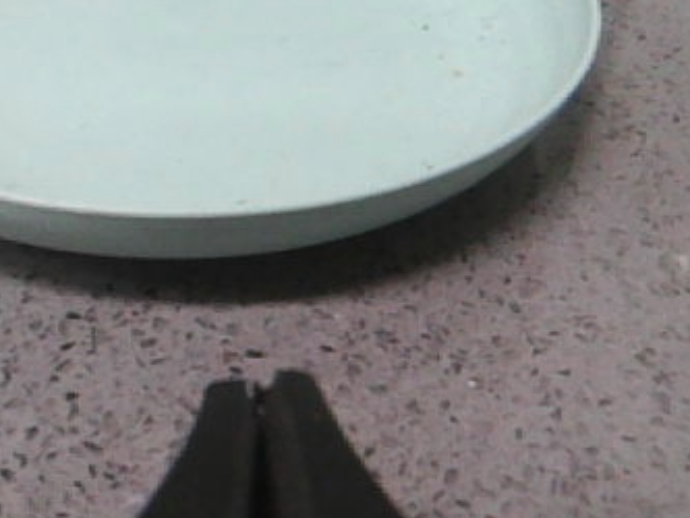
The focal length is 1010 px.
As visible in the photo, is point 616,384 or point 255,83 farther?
point 255,83

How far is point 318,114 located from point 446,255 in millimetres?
50

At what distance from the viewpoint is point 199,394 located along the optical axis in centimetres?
17.4

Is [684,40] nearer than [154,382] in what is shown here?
No

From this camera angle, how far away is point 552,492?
16.9 centimetres

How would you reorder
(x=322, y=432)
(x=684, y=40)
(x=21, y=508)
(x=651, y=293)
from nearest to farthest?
1. (x=322, y=432)
2. (x=21, y=508)
3. (x=651, y=293)
4. (x=684, y=40)

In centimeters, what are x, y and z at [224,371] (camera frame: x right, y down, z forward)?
(-2.1, 2.0, 17.8)

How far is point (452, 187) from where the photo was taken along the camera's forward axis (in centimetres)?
19.4

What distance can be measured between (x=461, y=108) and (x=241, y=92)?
5.2cm

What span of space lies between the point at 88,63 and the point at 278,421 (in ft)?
0.533

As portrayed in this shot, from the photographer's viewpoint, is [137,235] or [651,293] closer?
[137,235]

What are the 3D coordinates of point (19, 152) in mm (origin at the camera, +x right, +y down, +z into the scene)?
(-70, -23, 212)

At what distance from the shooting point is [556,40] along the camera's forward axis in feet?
0.804

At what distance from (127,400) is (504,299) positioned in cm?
7.5

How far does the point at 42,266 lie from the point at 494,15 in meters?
0.141

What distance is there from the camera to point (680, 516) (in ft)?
0.555

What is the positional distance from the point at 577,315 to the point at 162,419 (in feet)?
0.269

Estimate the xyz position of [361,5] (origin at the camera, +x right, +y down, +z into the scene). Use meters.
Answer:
(0.005, -0.069, 0.274)

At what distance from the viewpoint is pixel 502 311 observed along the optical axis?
19.8 cm

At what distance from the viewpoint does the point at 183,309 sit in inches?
7.41

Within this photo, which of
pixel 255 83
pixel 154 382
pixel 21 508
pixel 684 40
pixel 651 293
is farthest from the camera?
pixel 684 40

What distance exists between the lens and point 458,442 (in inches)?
6.85

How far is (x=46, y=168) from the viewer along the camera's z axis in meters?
0.210
